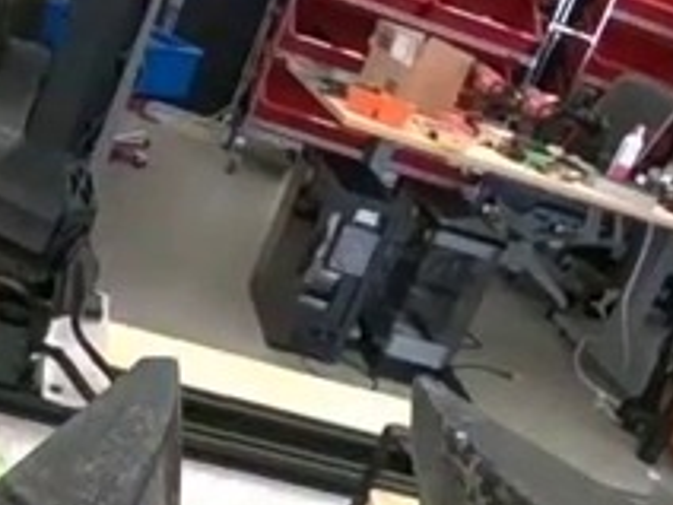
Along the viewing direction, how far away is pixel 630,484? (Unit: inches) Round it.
That's 116 inches.
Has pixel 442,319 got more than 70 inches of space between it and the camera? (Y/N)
Y
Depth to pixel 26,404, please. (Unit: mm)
Estimated at 662 millimetres.
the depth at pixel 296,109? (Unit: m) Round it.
3.90 metres or so.
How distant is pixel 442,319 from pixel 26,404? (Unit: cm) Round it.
Just about 250 centimetres.
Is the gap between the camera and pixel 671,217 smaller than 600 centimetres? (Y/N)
Y
